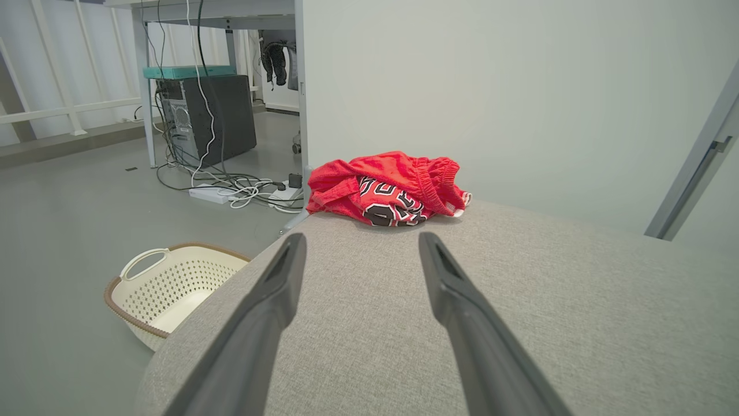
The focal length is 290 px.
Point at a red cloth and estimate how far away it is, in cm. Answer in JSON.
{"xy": [391, 188], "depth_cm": 37.9}
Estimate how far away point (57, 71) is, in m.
1.634
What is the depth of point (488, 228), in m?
0.403
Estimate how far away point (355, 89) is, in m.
0.817
